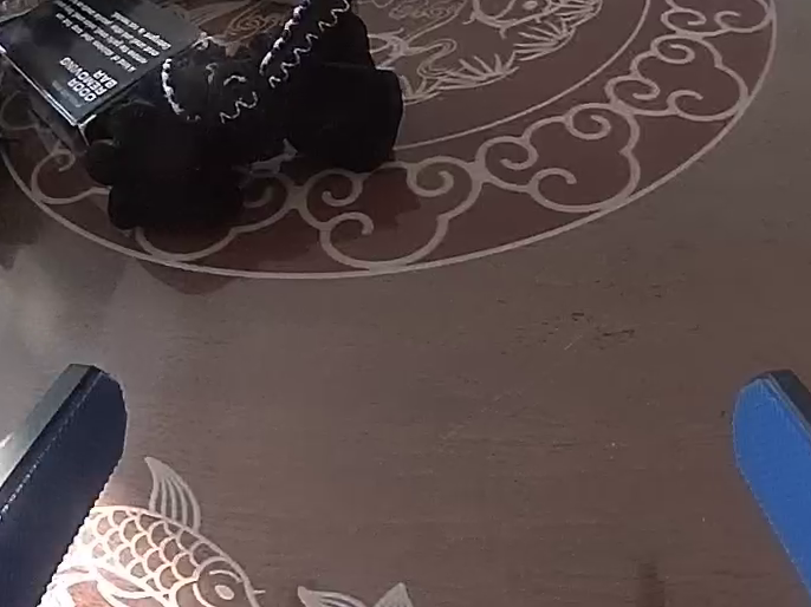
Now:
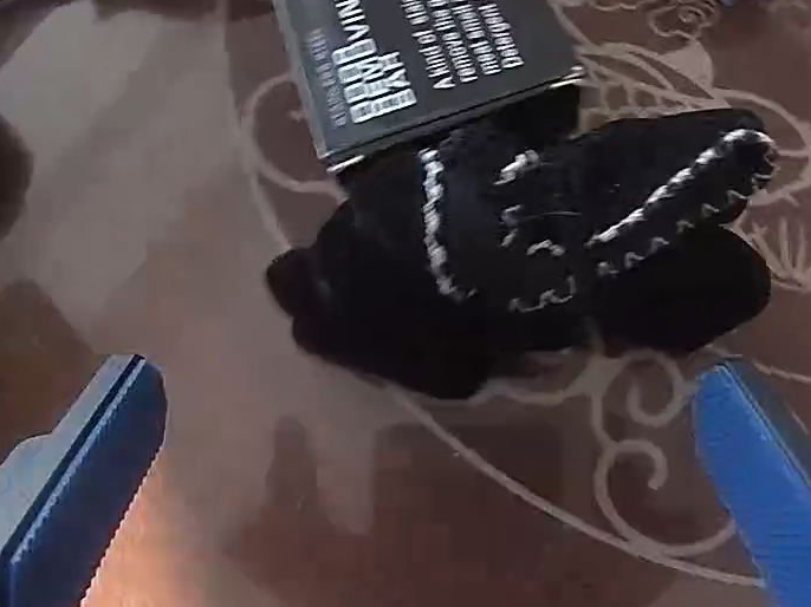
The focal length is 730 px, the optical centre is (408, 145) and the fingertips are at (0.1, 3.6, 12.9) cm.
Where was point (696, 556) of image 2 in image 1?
[424, 257]
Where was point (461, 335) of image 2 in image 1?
[197, 161]
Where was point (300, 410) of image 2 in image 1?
[111, 293]
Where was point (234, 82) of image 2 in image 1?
[20, 174]
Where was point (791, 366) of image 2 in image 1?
[433, 136]
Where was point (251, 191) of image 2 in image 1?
[45, 214]
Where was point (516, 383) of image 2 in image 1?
[244, 224]
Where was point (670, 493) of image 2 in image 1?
[381, 231]
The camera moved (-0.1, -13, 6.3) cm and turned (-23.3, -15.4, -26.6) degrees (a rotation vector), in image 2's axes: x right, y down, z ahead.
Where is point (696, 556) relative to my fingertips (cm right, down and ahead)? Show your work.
Same point in image 1: (424, 257)
Lens distortion: too large to triangulate
Depth by eye ≈ 13.6 cm
Right of the camera ≈ 6.5 cm
Down from the camera ≈ 9.3 cm
From the fingertips = (right, down, depth) - fingertips = (6.5, 9.3, 13.6) - (0.1, 3.6, 12.9) = (6.4, 5.7, 0.7) cm
Would closing now pinch that exact spot? no
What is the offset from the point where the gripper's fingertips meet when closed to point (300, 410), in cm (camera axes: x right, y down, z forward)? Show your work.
Same point in image 1: (111, 293)
Lens distortion: significant, but it mostly cancels in the depth
Without the rotation = (111, 293) rotated by (23.3, 15.4, 26.6) degrees = (347, -99)
Disparity in y = -99 - 410 = -509 px
Pixels from centre = -99 - 145 = -244 px
Depth = (focal length × move down - pixels from centre × move ahead) / disparity = (730 × (-13) - (-244) × 6.3) / (-509) = (-9490 - (-1537.2)) / (-509) = -7952.8 / (-509) = 15.6 cm
Right of the camera ≈ -2.4 cm
Down from the camera ≈ 6.0 cm
From the fingertips = (right, down, depth) - fingertips = (-2.4, 6.0, 15.6) - (0.1, 3.6, 12.9) = (-2.5, 2.4, 2.7) cm
Would closing now pinch that exact spot? no
